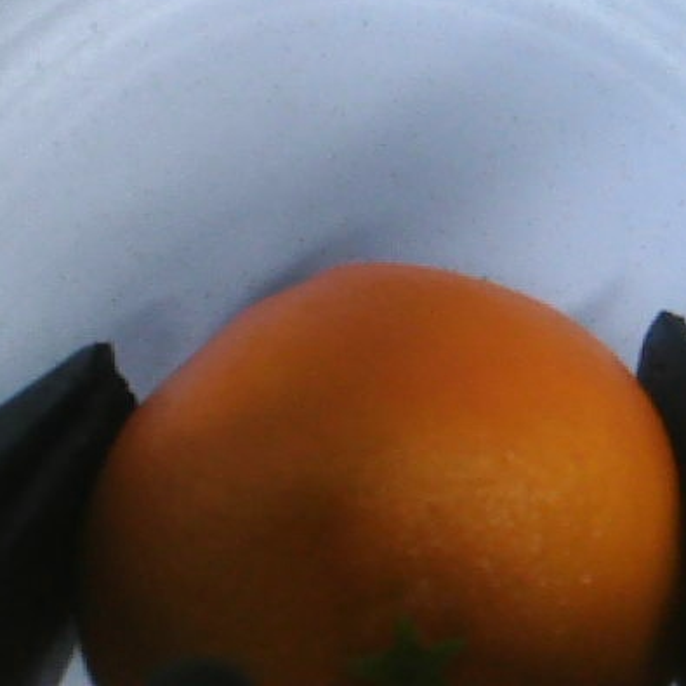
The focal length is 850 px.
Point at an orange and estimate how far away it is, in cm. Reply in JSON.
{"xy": [405, 469], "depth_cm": 8.2}
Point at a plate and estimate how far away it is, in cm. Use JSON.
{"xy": [157, 87], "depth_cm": 16.3}
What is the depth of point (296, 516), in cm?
8.1
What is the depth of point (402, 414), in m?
0.085
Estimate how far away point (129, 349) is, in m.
0.149
